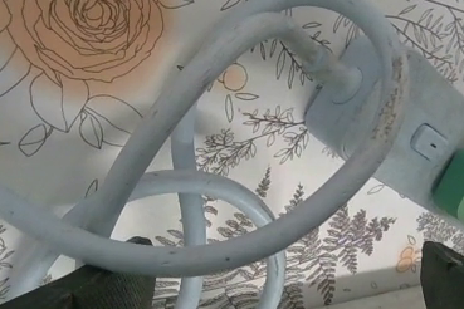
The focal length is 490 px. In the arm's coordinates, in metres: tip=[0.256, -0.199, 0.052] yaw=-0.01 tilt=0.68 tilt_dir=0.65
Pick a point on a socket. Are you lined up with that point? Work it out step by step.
Socket: pixel (441, 123)
Going straight down, the gripper lands at: (237, 204)
Gap right in the picture ≈ 0.078 m
Gap up in the picture ≈ 0.021 m
Picture right, in the arm's axes = (cos(yaw), sin(yaw)) = (cos(-0.01), sin(-0.01)) = (1.000, -0.010)
Picture up, in the arm's axes = (-sin(yaw), cos(yaw)) = (0.010, 1.000)
Move = gap right * picture right + gap up * picture up = 0.078 * (1.000, -0.010) + 0.021 * (0.010, 1.000) = (0.078, 0.020) m
Target = tip + move = (0.256, -0.199) + (0.078, 0.020) = (0.334, -0.179) m
Length of the move = sqrt(0.078^2 + 0.020^2) = 0.081 m
Lined up (within 0.02 m)? 0.081 >= 0.02, so no
